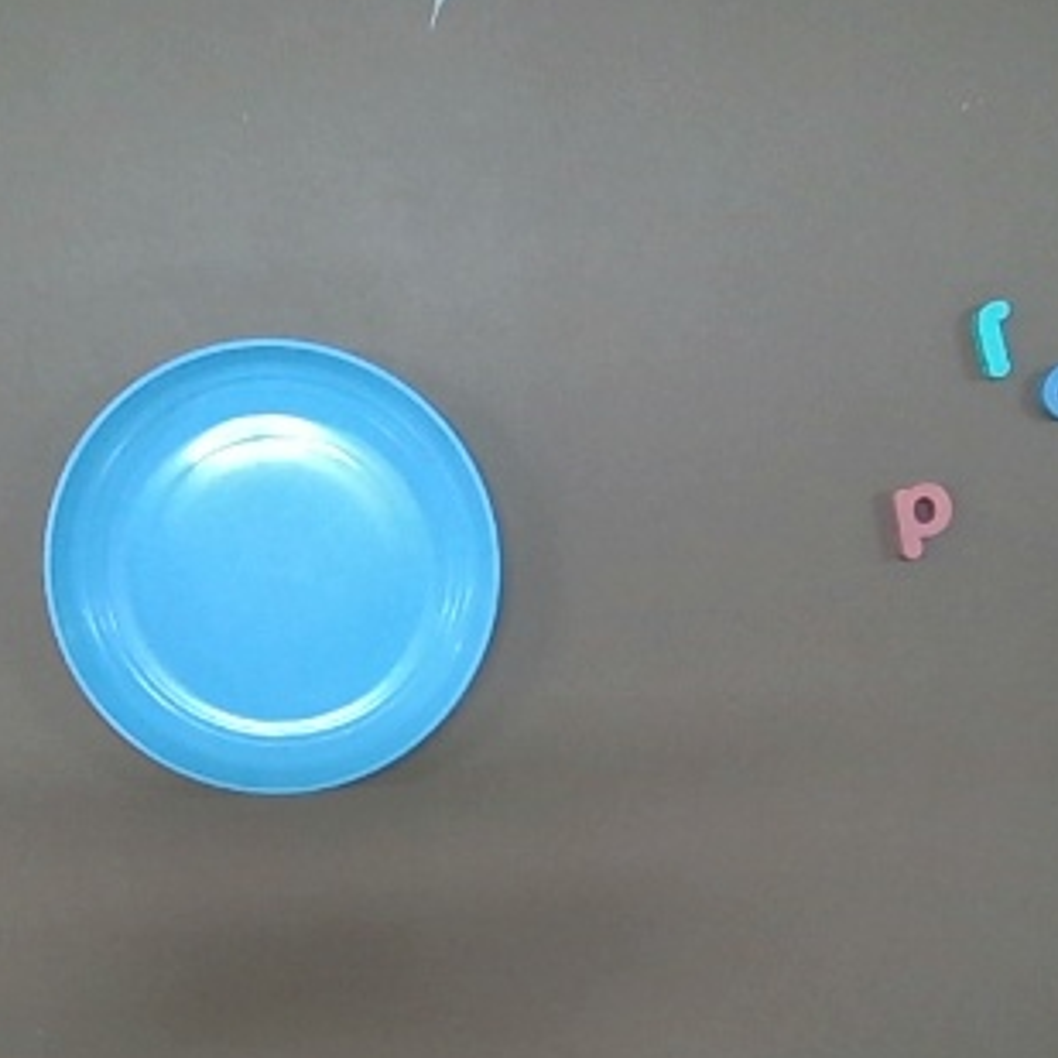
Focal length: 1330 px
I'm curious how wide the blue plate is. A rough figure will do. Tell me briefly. About 20cm.
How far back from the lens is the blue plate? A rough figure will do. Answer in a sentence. It's roughly 59cm from the lens.
